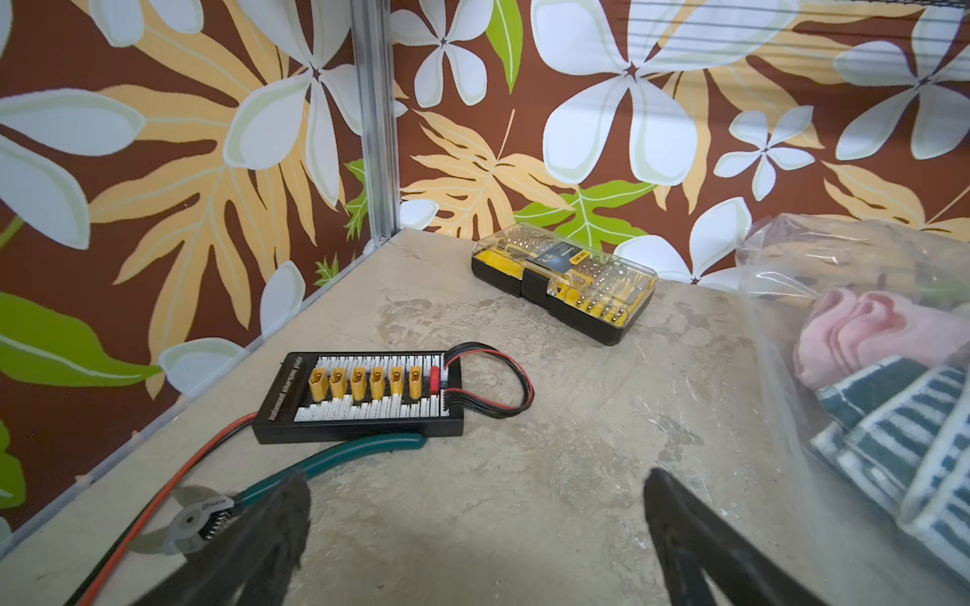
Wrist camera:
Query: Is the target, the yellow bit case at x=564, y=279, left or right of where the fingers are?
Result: Right.
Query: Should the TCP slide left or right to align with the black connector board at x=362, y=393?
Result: Left.
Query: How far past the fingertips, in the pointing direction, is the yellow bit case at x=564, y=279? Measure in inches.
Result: 10.3 inches.
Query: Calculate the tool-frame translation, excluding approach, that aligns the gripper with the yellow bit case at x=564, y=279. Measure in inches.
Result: Right by 3.4 inches / down by 2.2 inches.
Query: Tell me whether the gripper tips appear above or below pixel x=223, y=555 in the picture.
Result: Above.
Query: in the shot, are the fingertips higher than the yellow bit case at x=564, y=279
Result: No.
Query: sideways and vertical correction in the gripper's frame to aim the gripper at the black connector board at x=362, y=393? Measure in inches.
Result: Left by 3.4 inches / down by 3.2 inches.
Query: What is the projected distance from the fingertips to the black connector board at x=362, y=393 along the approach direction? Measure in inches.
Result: 5.0 inches.
